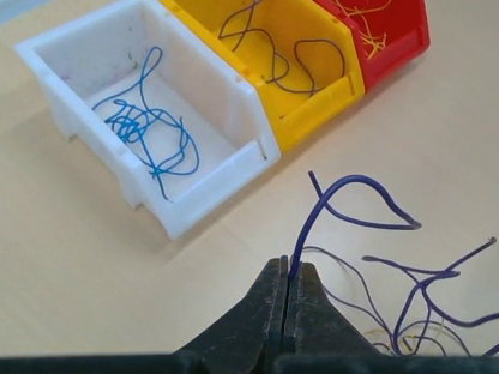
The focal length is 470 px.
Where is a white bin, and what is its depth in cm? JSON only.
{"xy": [86, 60], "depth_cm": 39.6}
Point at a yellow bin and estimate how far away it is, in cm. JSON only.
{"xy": [292, 49], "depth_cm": 48.5}
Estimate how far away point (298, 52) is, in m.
0.482
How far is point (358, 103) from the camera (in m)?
0.500
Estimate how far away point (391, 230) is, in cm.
43.7
